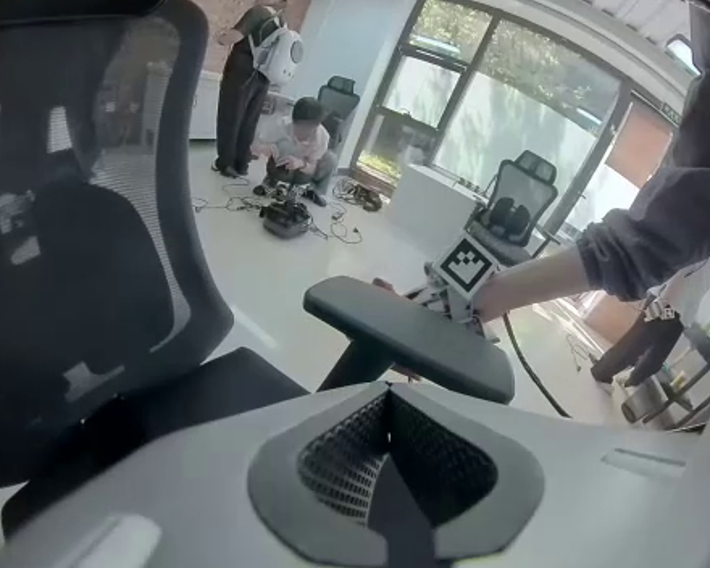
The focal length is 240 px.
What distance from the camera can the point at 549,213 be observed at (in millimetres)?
2136

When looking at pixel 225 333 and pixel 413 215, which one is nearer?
pixel 225 333

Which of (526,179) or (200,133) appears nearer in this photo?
(526,179)

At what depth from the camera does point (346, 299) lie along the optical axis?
277 mm

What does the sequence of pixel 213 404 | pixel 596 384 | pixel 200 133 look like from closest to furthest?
pixel 213 404 < pixel 596 384 < pixel 200 133

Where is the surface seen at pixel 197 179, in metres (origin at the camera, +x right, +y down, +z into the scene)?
(-1.299, -0.812, 1.733)

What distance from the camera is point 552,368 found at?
4.360 ft

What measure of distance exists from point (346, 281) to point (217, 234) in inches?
51.87

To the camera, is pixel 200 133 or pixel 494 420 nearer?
pixel 494 420

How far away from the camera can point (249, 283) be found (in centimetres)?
114.6

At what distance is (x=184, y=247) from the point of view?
300 mm

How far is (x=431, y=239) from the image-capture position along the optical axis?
212.0 cm

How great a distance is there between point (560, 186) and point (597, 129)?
80.7cm

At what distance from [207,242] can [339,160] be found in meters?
2.124

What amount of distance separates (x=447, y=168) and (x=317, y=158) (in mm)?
1601

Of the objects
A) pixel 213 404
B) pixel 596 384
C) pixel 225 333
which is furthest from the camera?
pixel 596 384

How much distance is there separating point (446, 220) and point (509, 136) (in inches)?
53.84

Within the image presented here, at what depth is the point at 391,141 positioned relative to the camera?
8.864 ft

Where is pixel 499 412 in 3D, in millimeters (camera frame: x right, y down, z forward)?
(50, 47, 73)

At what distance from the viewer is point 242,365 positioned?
379mm

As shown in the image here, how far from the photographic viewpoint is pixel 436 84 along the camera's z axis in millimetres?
2190

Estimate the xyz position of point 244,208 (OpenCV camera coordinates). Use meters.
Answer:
(-0.792, -0.517, 1.628)

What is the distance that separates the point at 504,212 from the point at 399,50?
2433mm
